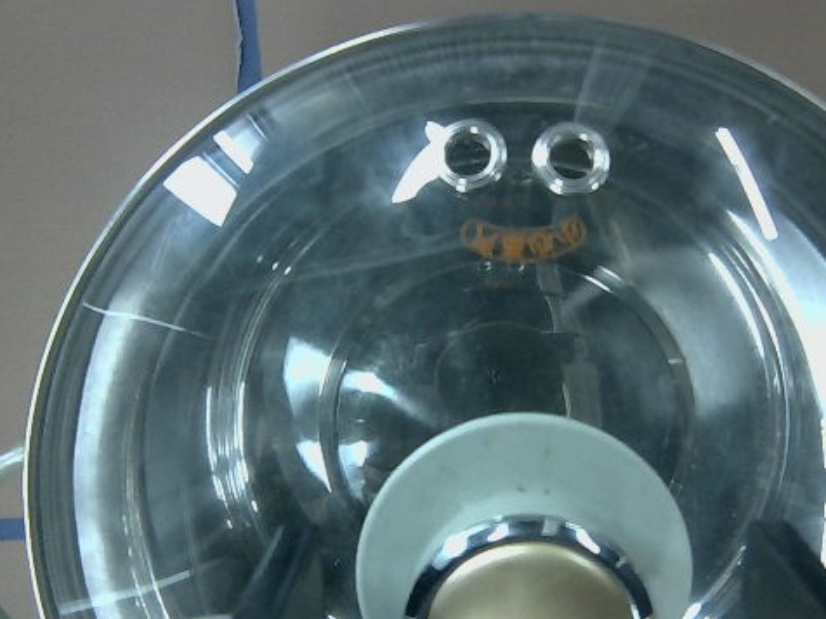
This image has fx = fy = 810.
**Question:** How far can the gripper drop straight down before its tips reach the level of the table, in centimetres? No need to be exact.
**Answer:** The tips are 17 centimetres up.

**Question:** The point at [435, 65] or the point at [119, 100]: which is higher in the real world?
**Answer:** The point at [435, 65] is higher.

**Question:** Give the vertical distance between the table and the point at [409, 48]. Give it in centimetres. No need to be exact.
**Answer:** It's 13 centimetres up.

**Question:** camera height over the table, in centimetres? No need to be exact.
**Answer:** The camera is at 32 centimetres.

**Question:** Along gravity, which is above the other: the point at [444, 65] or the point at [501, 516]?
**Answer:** It's the point at [501, 516].

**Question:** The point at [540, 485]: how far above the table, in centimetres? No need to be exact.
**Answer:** It's 18 centimetres up.

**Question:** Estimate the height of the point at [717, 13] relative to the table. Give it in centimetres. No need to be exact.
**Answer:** It's 0 centimetres up.

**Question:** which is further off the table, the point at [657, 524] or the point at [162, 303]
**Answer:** It's the point at [657, 524].

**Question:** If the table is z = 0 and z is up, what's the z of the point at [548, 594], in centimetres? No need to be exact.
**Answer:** Its height is 19 centimetres.

